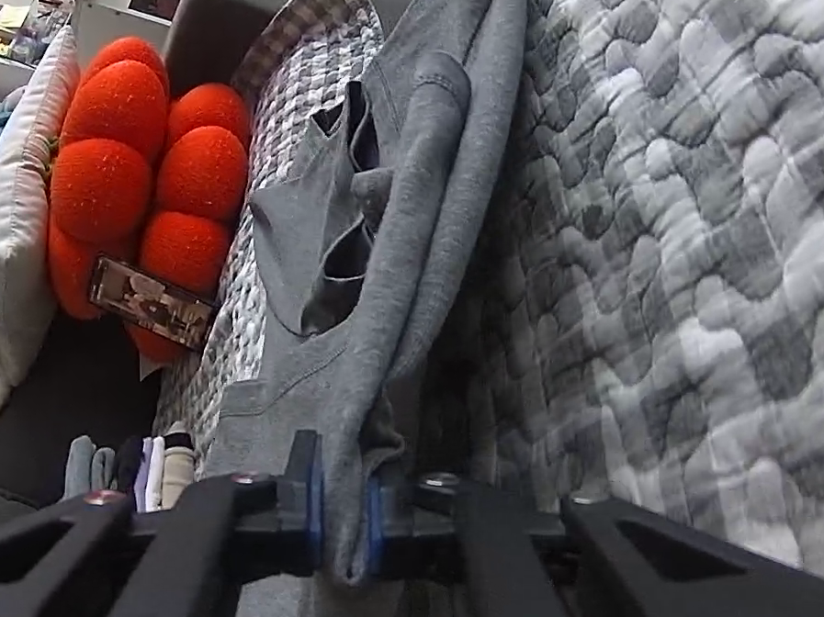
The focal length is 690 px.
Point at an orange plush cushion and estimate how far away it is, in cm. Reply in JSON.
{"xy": [202, 173], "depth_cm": 77.1}
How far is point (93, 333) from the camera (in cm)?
101.5
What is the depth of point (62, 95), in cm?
85.9
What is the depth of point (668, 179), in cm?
18.1
